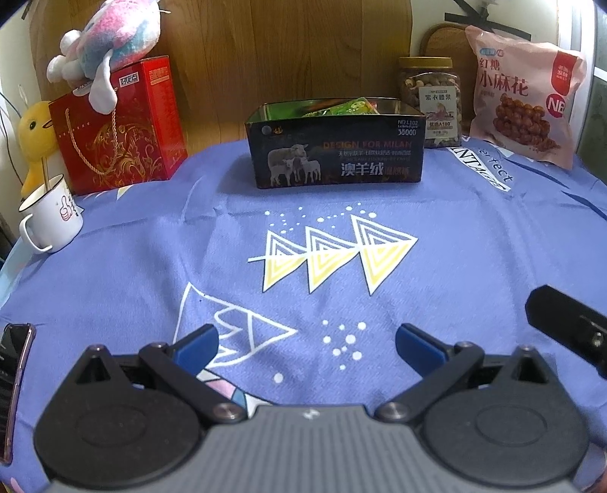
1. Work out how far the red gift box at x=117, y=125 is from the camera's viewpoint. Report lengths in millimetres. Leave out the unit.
309
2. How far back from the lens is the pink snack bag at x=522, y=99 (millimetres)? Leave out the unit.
309
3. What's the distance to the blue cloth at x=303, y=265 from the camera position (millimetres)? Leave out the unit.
229
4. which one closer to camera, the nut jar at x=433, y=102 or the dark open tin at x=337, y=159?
dark open tin
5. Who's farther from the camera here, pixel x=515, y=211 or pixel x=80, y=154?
pixel x=80, y=154
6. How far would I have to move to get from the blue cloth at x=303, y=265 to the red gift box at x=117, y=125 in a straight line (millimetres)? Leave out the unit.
355
